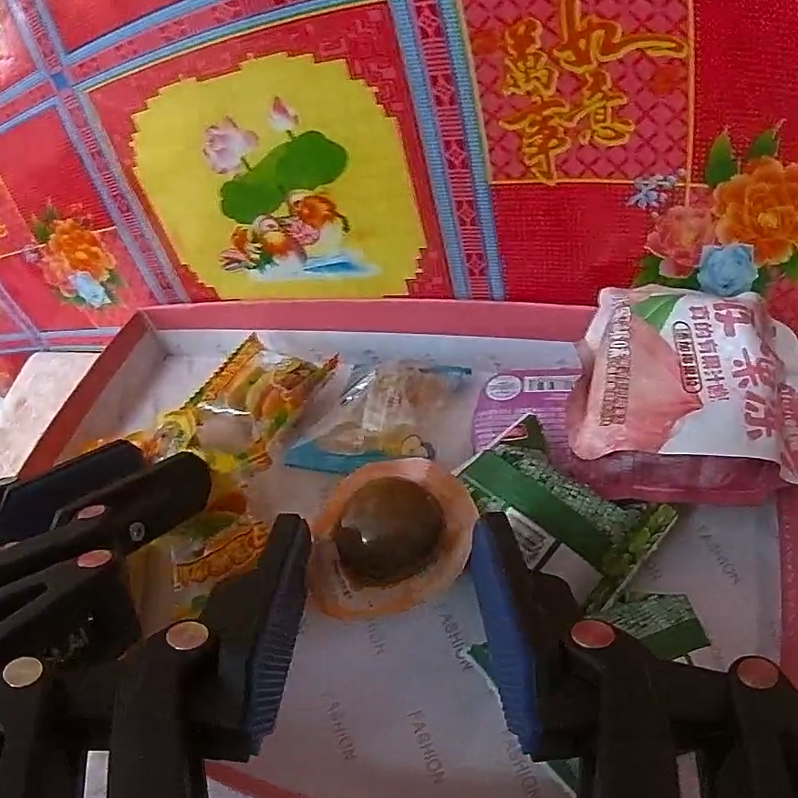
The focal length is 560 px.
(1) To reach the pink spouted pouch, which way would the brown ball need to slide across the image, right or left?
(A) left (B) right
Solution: B
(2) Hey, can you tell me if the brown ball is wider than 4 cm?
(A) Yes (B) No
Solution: B
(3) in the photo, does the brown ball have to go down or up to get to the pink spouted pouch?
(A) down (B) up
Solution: B
